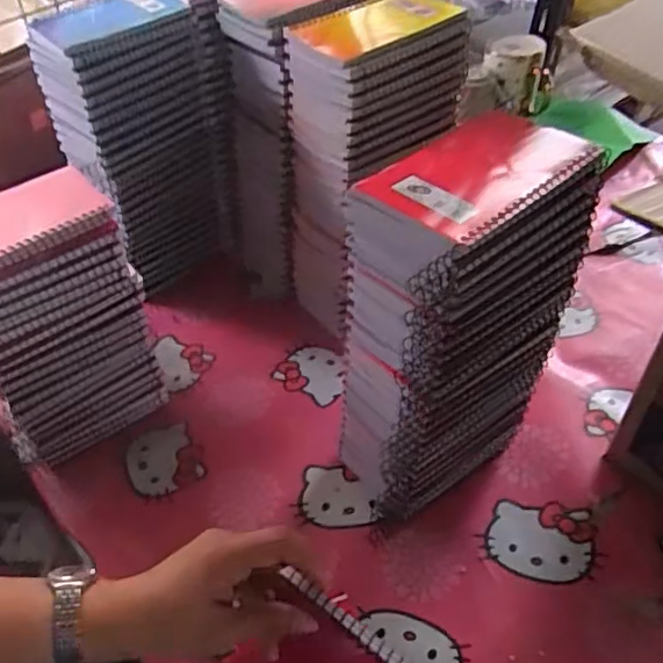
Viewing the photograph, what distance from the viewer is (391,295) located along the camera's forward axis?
435 millimetres

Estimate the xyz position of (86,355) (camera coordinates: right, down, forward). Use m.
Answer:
(-0.208, 0.022, 0.545)

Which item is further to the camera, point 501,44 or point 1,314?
point 501,44

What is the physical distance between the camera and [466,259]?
37.2 centimetres

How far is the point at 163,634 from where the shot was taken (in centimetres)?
36.6

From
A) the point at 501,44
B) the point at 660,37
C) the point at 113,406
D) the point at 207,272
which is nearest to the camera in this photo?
the point at 660,37

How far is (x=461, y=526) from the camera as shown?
55.8 centimetres

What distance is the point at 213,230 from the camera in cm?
82.2

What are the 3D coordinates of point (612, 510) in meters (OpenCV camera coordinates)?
(0.225, 0.149, 0.563)

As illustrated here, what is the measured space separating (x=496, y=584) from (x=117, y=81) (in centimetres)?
54.6

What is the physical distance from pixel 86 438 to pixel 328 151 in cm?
33.9

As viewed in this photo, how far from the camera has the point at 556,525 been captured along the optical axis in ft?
1.83

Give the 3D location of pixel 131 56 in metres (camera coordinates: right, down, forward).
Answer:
(-0.187, -0.249, 0.622)

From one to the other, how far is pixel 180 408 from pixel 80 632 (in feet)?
1.00

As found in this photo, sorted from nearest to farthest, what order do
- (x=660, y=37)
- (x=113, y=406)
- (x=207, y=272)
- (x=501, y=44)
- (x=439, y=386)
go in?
(x=439, y=386) < (x=660, y=37) < (x=113, y=406) < (x=207, y=272) < (x=501, y=44)

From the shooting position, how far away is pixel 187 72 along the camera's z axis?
0.67 metres

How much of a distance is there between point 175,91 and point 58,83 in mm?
113

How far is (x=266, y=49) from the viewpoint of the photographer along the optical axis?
61.4 cm

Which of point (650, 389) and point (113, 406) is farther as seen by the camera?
point (113, 406)

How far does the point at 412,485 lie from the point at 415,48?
0.34 m

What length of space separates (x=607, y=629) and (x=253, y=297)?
49.8 centimetres

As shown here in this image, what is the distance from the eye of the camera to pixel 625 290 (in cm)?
75.1
